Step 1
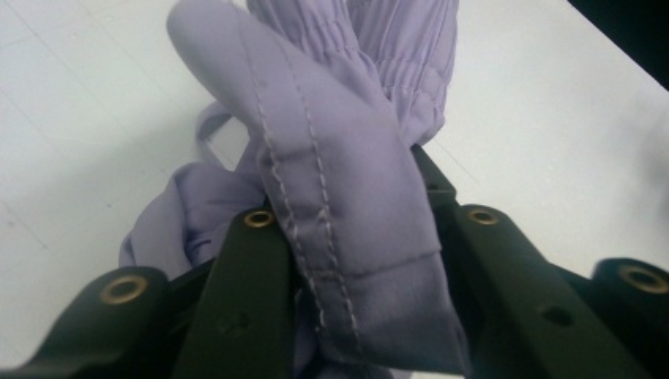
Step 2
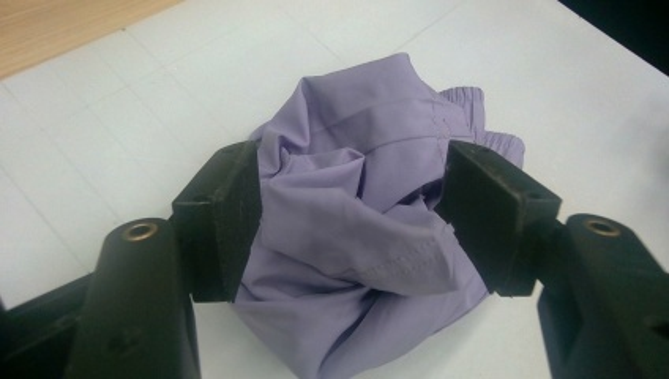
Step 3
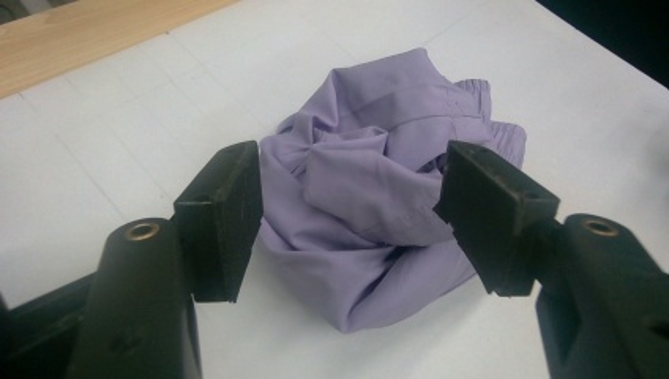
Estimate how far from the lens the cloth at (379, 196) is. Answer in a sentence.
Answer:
I'd say 0.158 meters.
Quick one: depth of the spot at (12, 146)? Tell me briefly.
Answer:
Close to 0.234 meters.
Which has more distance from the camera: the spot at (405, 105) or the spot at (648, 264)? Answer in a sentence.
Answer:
It's the spot at (405, 105).
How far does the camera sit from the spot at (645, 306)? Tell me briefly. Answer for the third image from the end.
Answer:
Roughly 0.056 meters from the viewpoint.
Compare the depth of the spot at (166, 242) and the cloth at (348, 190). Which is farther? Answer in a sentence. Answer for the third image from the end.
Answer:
The farther one is the spot at (166, 242).
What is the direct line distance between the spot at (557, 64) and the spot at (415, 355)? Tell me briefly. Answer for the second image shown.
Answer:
Around 0.322 meters, point to point.
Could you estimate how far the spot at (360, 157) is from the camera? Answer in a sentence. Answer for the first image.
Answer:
It's roughly 0.070 meters from the lens.
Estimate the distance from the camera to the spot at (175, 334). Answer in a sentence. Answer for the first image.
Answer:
It's 0.061 meters away.
